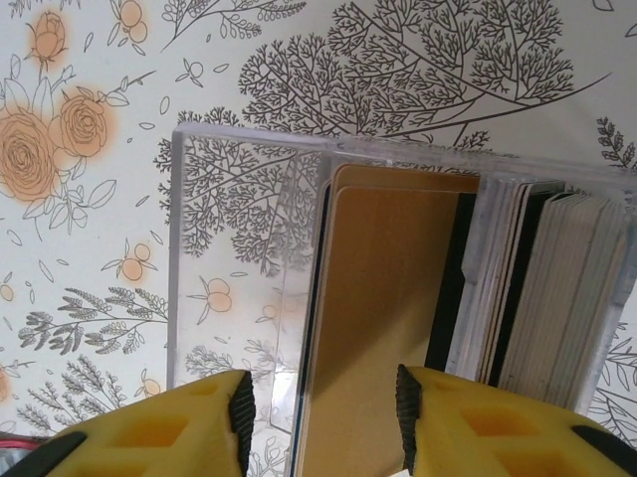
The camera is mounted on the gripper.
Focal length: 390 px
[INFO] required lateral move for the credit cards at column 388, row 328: Right
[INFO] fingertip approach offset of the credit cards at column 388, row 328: 0.6 centimetres
